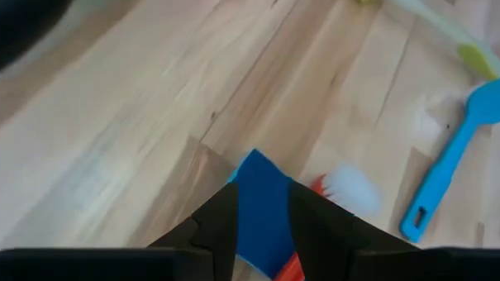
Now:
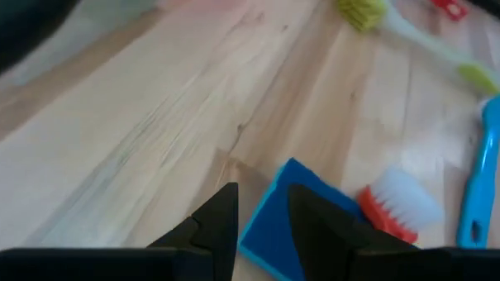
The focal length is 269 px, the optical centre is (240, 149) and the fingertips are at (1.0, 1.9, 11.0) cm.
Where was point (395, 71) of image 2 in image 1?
[388, 49]
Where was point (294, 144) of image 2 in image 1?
[264, 131]
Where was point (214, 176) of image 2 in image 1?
[185, 162]
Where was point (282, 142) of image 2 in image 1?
[252, 130]
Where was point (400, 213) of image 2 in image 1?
[344, 204]
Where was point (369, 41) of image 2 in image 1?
[368, 13]
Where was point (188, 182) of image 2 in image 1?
[161, 168]
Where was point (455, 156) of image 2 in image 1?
[426, 143]
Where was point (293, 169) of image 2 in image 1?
[255, 160]
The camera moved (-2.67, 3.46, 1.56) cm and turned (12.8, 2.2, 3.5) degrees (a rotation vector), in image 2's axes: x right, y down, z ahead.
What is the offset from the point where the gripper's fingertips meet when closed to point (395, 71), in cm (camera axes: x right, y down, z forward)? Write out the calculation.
Same point in image 1: (388, 49)
Lens distortion: small
Corrected for the turn = (388, 49) rotated by (-12.8, -2.2, -3.5) degrees = (363, 107)
Parallax in y = 107 − 71 = 36 px
Pixels from centre = 107 − 149 = -42 px
Depth = (focal length × move down − pixels from centre × move ahead) / parallax = (269 × 3.46 − (-42) × 1.56) / 36 = (930.74 − (-65.52)) / 36 = 996.26 / 36 = 27.7 cm
Right of the camera ≈ 16.2 cm
Down from the camera ≈ -8.2 cm
From the fingertips = (right, down, depth) − fingertips = (16.2, -8.2, 27.7) − (1.0, 1.9, 11.0) = (15.2, -10.1, 16.7) cm
Between the fingers? no
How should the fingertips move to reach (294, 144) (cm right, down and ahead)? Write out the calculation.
Same point in image 1: (264, 131)
Lens distortion: small
Corrected for the turn = (264, 131) rotated by (-12.8, -2.2, -3.5) degrees = (254, 190)
Parallax in y = 190 − 144 = 46 px
Pixels from centre = 190 − 149 = 41 px
Depth = (focal length × move down − pixels from centre × move ahead) / parallax = (269 × 3.46 − 41 × 1.56) / 46 = (930.74 − 63.96) / 46 = 866.78 / 46 = 18.8 cm
Right of the camera = (x − centre x) × depth / focal length = (294 − 240) × 18.8 / 269 = 3.8 cm
Down from the camera = (y − centre y) × depth / focal length = (144 − 149) × 18.8 / 269 = -0.3 cm
From the fingertips = (right, down, depth) − fingertips = (3.8, -0.3, 18.8) − (1.0, 1.9, 11.0) = (2.8, -2.2, 7.8) cm
Between the fingers? no
